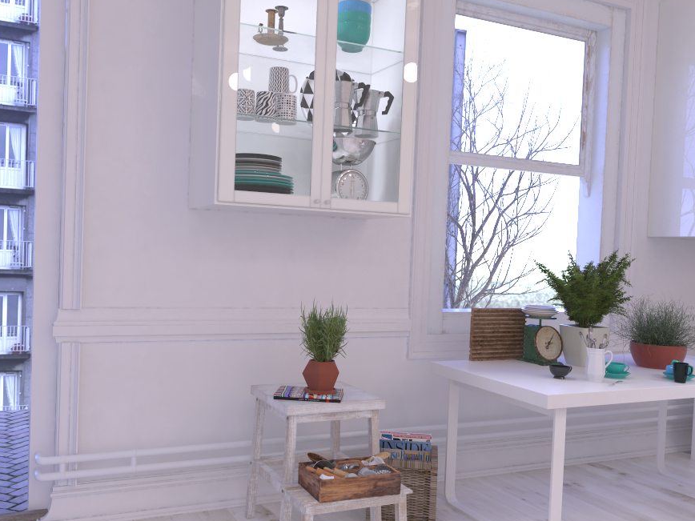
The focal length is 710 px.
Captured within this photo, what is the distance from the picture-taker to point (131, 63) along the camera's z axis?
2.77m

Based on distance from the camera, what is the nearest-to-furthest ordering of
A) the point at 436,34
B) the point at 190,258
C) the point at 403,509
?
the point at 403,509 < the point at 190,258 < the point at 436,34

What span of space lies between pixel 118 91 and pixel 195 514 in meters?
1.70

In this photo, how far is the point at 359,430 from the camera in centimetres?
327

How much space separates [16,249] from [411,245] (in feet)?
12.2

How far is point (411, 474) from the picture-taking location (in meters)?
2.79

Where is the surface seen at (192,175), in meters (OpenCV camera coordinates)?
(-0.62, -0.34, 2.84)

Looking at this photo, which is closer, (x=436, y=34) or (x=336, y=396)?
(x=336, y=396)

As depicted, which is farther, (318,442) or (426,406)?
(426,406)

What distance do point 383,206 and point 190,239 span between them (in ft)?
2.61

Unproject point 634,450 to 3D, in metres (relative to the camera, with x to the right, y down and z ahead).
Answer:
(1.62, 1.07, 4.00)

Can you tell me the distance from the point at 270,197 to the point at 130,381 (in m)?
0.94

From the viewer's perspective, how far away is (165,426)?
287cm

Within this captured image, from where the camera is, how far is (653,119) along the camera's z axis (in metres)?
4.04

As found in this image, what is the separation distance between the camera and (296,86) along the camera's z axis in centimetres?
266

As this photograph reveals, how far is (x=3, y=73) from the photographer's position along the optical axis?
556 cm

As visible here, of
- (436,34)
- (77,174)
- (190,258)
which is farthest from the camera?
(436,34)

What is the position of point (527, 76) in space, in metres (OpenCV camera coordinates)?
(0.96, -0.98, 3.82)

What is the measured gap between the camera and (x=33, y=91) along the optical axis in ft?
18.6

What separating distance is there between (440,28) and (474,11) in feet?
1.04

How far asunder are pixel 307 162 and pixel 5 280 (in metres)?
3.92

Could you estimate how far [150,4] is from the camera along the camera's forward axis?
2800 millimetres

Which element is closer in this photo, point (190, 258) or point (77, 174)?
point (77, 174)
